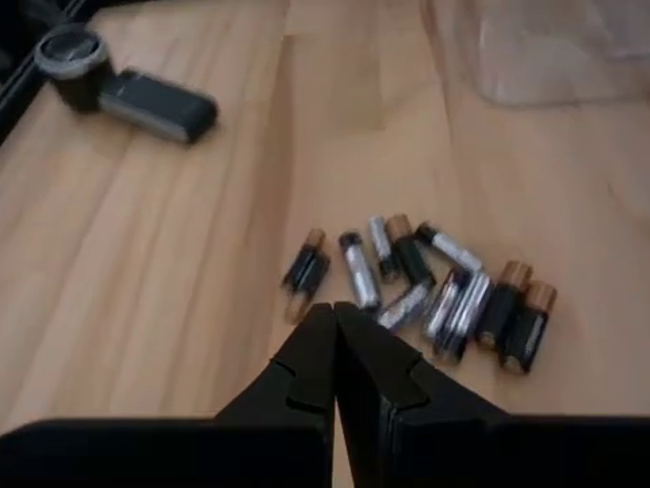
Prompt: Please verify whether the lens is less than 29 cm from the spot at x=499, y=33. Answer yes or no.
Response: no

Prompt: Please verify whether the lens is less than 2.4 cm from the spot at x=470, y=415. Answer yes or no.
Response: no

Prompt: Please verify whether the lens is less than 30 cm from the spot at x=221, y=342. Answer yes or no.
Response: yes

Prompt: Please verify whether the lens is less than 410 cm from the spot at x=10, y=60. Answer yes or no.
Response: yes

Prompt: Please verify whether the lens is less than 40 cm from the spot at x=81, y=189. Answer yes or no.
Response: yes

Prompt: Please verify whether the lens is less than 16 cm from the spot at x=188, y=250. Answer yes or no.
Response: no

